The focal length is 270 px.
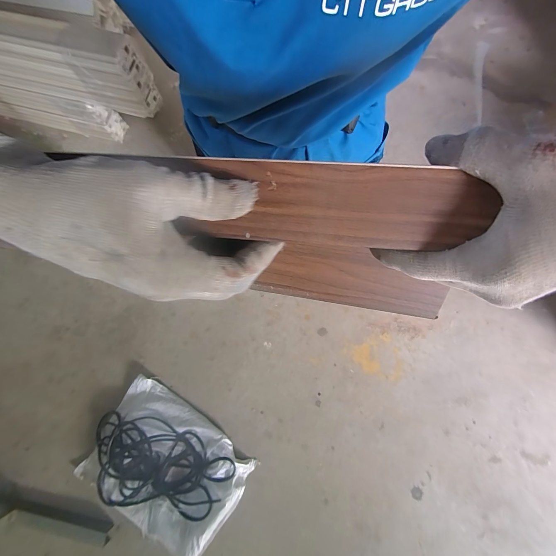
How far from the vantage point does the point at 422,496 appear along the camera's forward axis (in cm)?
95.5

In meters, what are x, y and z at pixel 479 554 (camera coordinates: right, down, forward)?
(0.678, 0.928, 0.899)

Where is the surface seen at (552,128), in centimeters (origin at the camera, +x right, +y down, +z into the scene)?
(126.3, -68.5, 122.8)

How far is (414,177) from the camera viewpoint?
0.156m

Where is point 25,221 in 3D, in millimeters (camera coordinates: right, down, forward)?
(-111, -25, 117)

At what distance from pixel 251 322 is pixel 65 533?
0.977m

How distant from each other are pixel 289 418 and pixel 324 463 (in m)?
0.199

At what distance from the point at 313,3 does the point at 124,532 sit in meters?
1.461

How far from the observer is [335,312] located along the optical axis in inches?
44.67

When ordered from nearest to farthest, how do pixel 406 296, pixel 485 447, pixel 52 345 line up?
pixel 406 296, pixel 485 447, pixel 52 345

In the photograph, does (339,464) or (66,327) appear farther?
(66,327)

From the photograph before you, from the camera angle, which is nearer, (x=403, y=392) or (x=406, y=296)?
(x=406, y=296)

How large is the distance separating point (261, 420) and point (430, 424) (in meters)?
0.641

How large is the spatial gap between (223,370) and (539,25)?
223.7 cm

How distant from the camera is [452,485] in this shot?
955mm

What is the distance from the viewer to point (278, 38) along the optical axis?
0.181 metres

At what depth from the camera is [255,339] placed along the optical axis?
1145 mm

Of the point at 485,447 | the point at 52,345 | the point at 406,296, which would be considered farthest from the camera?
the point at 52,345

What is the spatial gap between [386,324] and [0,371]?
1.591 metres

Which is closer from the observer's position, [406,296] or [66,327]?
[406,296]

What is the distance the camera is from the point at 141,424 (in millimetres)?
1025

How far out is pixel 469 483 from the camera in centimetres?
95.4

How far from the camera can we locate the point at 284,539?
0.934 metres
